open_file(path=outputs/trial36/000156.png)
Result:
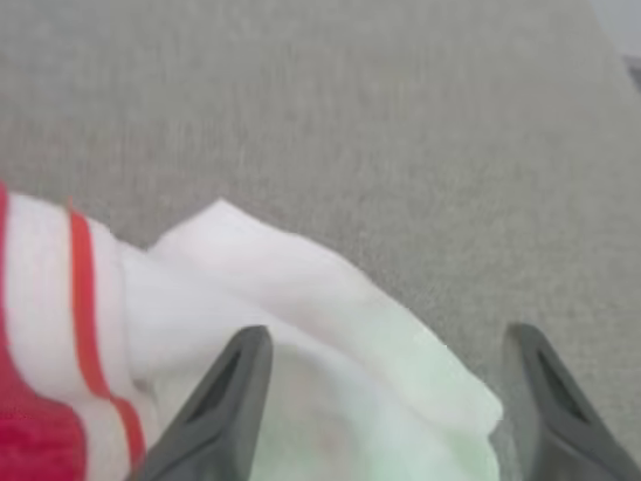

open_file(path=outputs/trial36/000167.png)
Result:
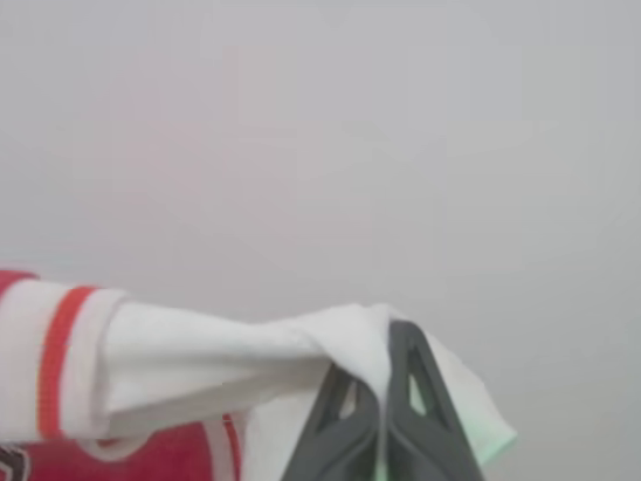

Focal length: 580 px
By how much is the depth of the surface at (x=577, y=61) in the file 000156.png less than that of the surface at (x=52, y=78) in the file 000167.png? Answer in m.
0.090 m
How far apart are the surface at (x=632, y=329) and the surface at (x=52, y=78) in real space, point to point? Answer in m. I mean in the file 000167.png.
0.377 m
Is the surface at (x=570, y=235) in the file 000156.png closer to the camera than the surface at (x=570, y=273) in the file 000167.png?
yes
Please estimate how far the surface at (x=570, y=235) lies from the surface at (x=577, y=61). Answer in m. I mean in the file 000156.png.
0.104 m
